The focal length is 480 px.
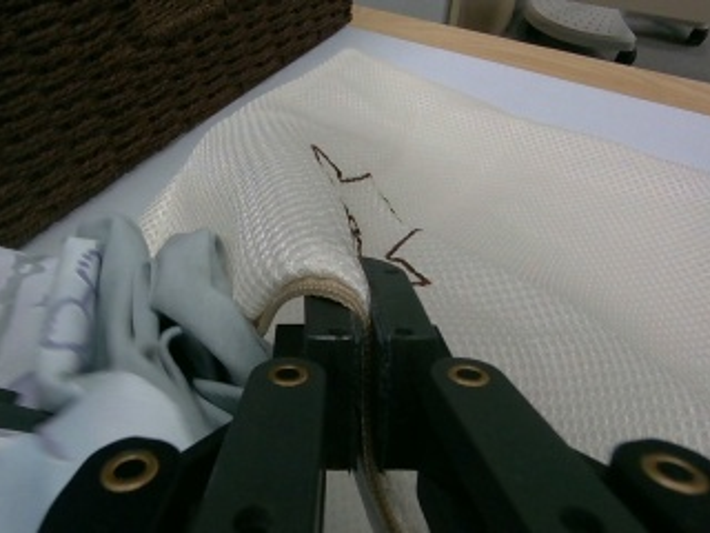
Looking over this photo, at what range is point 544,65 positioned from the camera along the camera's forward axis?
0.42 m

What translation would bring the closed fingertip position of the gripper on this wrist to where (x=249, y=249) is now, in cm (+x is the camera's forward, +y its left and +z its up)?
(0.4, 2.4, 1.1)

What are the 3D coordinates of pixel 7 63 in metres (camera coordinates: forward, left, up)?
(0.206, 0.160, 0.094)

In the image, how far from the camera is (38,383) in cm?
9.1

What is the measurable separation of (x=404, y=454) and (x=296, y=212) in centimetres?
6.5

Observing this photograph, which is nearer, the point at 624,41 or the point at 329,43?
the point at 329,43

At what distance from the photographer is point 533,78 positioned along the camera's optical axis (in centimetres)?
37.2

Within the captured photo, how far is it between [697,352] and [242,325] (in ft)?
0.64

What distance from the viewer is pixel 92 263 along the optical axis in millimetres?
129

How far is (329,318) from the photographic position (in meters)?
0.09

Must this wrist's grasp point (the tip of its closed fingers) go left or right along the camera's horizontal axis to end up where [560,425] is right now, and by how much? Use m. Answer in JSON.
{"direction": "right", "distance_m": 0.075}

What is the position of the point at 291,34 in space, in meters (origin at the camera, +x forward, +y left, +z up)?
(0.371, 0.050, 0.181)

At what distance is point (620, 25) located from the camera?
1.60 metres

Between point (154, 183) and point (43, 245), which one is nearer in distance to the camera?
point (43, 245)

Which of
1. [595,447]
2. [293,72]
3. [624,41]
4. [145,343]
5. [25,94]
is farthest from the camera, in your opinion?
[624,41]

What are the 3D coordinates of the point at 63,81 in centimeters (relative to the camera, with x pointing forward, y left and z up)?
(23.2, 14.9, 9.5)

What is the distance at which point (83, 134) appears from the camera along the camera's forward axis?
25.2cm

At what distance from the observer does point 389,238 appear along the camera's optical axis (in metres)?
0.25

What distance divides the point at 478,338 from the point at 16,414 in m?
0.16

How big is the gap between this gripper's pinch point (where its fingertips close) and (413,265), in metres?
0.12

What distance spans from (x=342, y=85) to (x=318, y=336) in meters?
0.30

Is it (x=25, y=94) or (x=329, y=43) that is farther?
(x=329, y=43)

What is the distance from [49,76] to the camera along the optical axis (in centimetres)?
22.5

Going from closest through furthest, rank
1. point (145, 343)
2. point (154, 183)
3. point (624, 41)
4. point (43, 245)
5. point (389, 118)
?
point (145, 343) < point (43, 245) < point (154, 183) < point (389, 118) < point (624, 41)

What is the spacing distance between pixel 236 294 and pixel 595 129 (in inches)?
11.63

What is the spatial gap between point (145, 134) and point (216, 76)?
0.07 meters

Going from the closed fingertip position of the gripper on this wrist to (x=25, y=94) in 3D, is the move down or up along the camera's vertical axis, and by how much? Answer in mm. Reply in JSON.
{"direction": "up", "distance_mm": 90}
